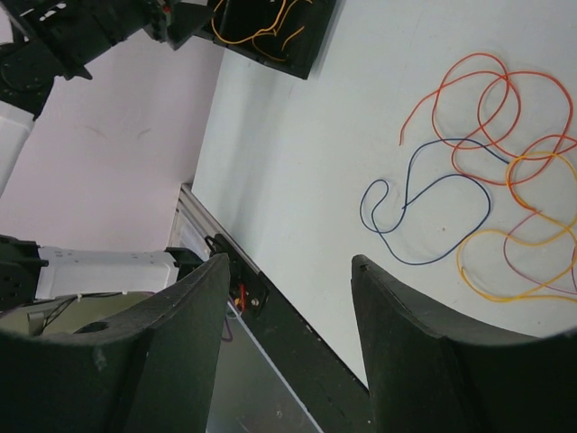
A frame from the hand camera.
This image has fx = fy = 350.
depth of the surface at [546, 156]: 32 centimetres
the surface at [78, 143] depth: 70 centimetres
sensor-to-surface at [397, 231] distance: 44 centimetres
camera proximity the surface at [474, 129] vs the surface at [338, 394]: the surface at [474, 129]
camera range to the surface at [99, 14]: 39 centimetres
depth reading for the surface at [431, 26]: 40 centimetres
straight-line distance the surface at [546, 156] to the surface at [78, 143]: 77 centimetres
